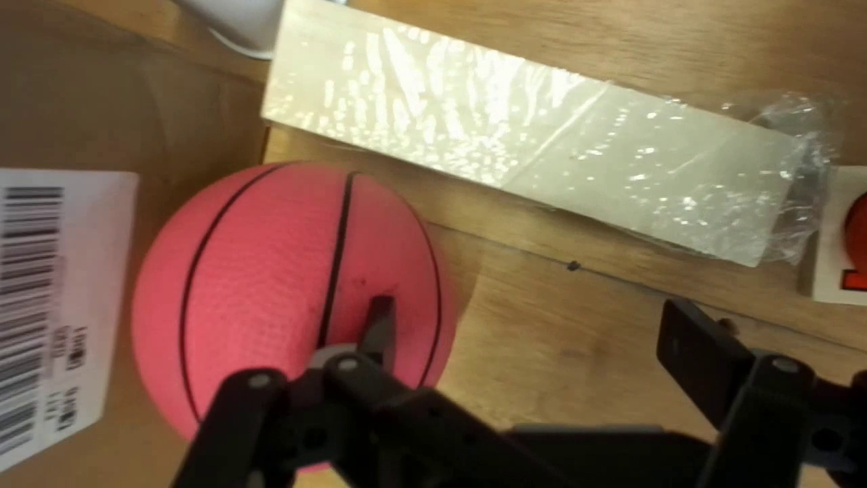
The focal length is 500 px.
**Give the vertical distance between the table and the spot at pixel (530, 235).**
0.0in.

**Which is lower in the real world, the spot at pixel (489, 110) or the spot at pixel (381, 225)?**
The spot at pixel (489, 110).

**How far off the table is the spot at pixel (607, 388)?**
0.0in.

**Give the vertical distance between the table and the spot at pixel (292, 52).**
1.5in.

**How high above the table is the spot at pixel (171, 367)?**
4.4in.

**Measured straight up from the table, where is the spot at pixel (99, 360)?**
3.4in.

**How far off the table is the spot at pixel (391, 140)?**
1.3in.

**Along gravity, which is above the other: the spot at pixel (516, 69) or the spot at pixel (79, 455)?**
The spot at pixel (79, 455).

